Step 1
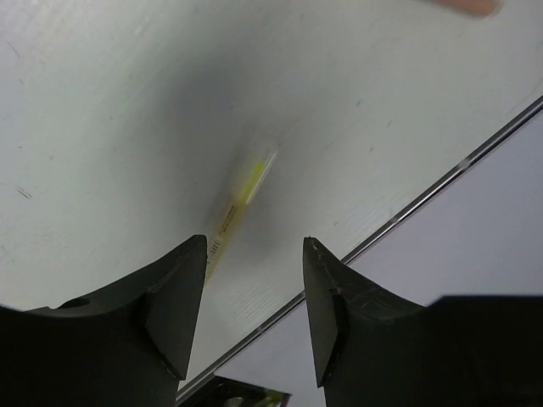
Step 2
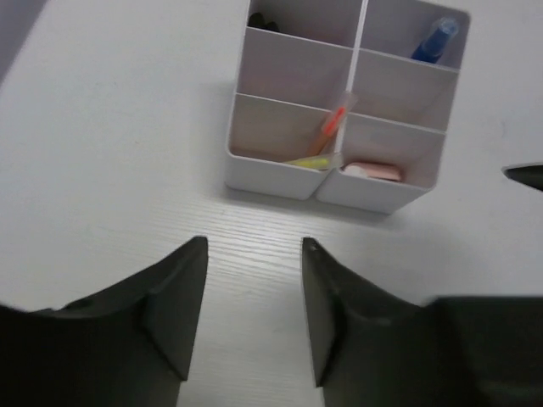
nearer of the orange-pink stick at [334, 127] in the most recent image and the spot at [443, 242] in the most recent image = The orange-pink stick at [334, 127] in the most recent image.
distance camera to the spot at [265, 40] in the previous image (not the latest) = 0.158 metres.
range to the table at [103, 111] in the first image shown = 0.156 metres.
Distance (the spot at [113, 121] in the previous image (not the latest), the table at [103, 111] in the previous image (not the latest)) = 0.006 metres.
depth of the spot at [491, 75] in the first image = 0.207 metres.
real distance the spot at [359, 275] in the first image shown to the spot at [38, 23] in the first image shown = 0.154 metres.
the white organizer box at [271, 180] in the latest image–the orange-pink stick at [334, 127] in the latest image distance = 0.074 metres.
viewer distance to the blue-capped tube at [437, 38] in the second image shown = 0.283 metres.
